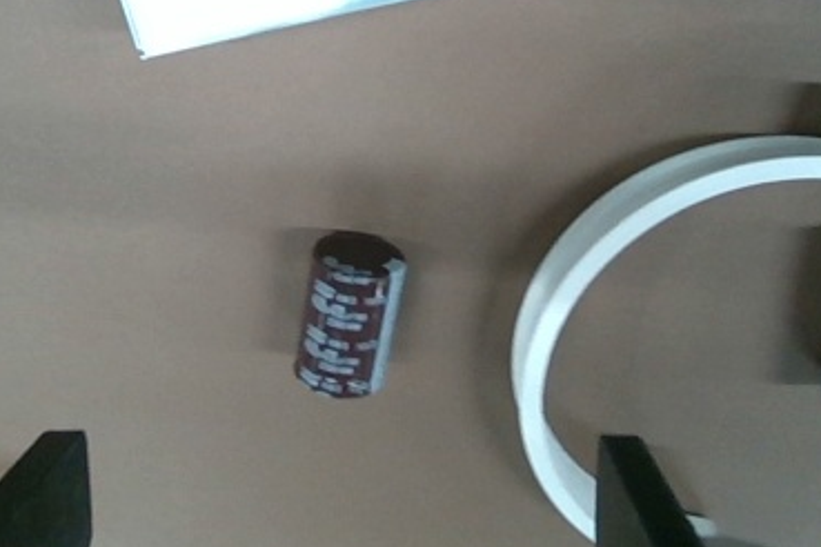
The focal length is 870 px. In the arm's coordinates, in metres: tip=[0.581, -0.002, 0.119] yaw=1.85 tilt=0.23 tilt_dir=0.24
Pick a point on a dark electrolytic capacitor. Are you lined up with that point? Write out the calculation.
Dark electrolytic capacitor: pixel (357, 270)
Going straight down, the gripper lands at: (368, 220)
Offset right in the image ≈ -0.003 m
Offset up in the image ≈ -0.005 m
Image right, in the arm's axes = (cos(yaw), sin(yaw)) = (cos(1.85), sin(1.85)) = (-0.276, 0.961)
Image up, in the arm's axes = (-sin(yaw), cos(yaw)) = (-0.961, -0.276)
Move = offset right · image right + offset up · image up = -0.003 · (-0.276, 0.961) + (-0.005) · (-0.961, -0.276) = (0.006, -0.002) m
Goal = tip + move = (0.581, -0.002) + (0.006, -0.002) = (0.587, -0.004) m
Length of the move = √(0.006² + (-0.002)²) = 0.006 m
Lined up (within 0.02 m)? 0.006 < 0.02, so yes
